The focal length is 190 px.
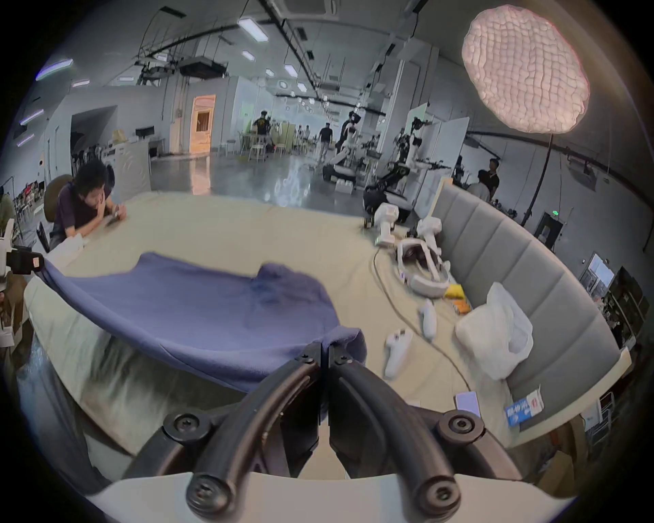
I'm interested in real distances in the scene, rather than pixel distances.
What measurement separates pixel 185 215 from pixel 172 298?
547 millimetres

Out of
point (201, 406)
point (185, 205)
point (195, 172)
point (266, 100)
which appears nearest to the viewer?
point (201, 406)

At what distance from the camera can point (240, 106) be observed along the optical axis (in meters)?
4.721

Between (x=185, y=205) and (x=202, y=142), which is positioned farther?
(x=202, y=142)

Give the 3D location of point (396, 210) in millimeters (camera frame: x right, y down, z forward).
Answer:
(316, -234, 832)

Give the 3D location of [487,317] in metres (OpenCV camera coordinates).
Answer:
(0.485, 0.169, 0.438)

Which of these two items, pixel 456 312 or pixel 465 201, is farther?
pixel 465 201

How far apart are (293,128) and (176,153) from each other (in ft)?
14.047

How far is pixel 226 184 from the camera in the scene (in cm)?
274.5

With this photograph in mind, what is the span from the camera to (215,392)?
0.262 metres

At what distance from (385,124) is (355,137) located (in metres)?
2.325

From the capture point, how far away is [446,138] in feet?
7.023

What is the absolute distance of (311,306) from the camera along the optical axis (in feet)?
1.611

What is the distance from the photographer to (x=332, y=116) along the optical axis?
529.7 centimetres

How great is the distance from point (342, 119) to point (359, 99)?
1.016 metres

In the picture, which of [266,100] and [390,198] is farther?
[266,100]

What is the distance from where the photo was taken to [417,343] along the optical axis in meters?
0.450

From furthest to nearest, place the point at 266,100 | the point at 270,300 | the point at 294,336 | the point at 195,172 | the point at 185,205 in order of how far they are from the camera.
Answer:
the point at 266,100 > the point at 195,172 > the point at 185,205 > the point at 270,300 > the point at 294,336

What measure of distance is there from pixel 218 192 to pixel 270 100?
5.172 meters

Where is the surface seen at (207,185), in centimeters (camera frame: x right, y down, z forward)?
(-194.2, -124.6, 260.8)

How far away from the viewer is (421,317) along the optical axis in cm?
52.9

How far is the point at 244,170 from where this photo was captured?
359.4 centimetres

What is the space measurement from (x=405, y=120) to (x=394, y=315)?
5898mm
